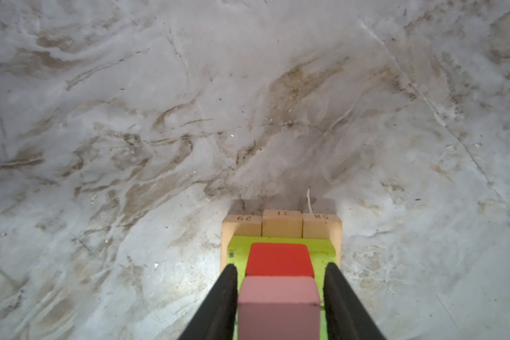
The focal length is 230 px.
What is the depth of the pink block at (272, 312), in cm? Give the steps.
Real size ≈ 2.8 cm
Edge pixels: (238, 312), (320, 312)
Apparent size = 320 - 238 = 82 px
Distance from the camera = focal length × real size / apparent size = 230 × 2.8 / 82 = 7.9 cm
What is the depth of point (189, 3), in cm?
14.7
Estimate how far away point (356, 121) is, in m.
0.15
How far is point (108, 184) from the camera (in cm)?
15.0
